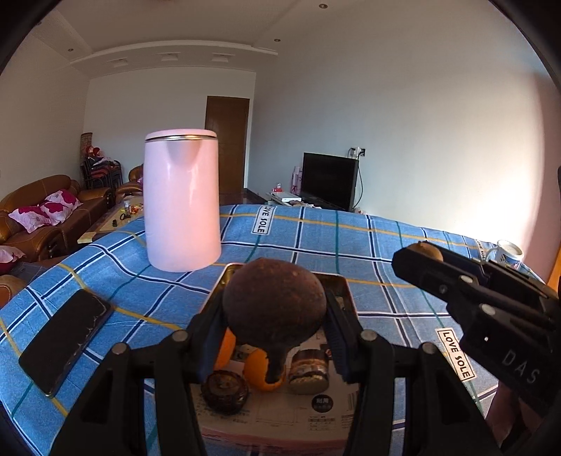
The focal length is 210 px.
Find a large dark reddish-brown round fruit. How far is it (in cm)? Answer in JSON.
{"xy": [273, 303], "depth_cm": 8.4}
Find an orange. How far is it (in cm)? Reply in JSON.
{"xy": [256, 366], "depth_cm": 14.9}
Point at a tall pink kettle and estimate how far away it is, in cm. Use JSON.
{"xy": [180, 181], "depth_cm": 27.0}
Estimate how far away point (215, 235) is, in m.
0.357
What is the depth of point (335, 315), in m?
0.093
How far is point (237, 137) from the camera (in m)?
4.014
